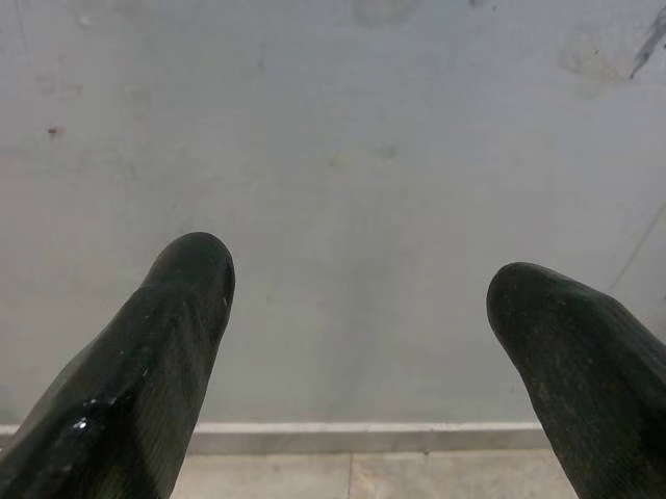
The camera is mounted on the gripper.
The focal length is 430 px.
Operator: Report the point-to-point distance between point (545, 309) and point (174, 278). Answer in cm. Just the number.
Robot: 7.1
Operator: Depth of point (561, 160) from the viewer? Answer in cm. Just the number.
Robot: 60.2
Operator: is the camera less than 40 cm away from point (223, 171)
Robot: no
Operator: Could you estimate how far point (385, 133) is from the camera? Answer in cm. Just the number.
Robot: 55.0
Operator: Point (414, 27) vs point (545, 309): is the first one farther from the camera?
Robot: yes
Operator: Could you estimate how far point (606, 332) is from the camera? Answer in cm. Just the number.
Robot: 6.9
Operator: What's the camera's distance to point (174, 278)? Answer in cm. Just the number.
Robot: 7.9
